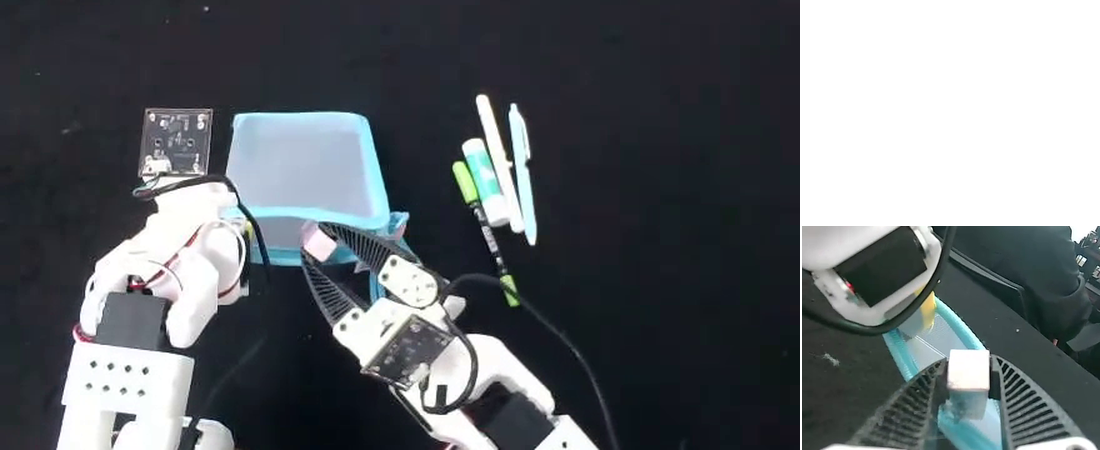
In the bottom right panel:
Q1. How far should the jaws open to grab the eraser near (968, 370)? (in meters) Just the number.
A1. 0.018

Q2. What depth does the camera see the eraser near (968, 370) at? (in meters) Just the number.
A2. 0.122

